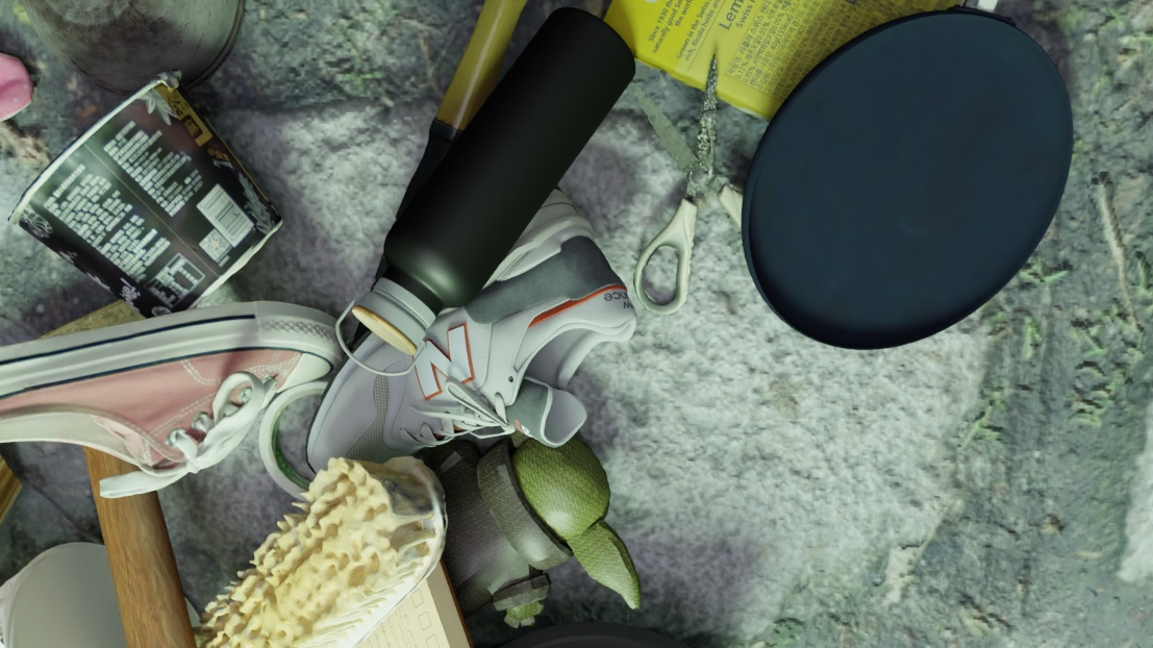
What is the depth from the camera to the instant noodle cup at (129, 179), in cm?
59.2
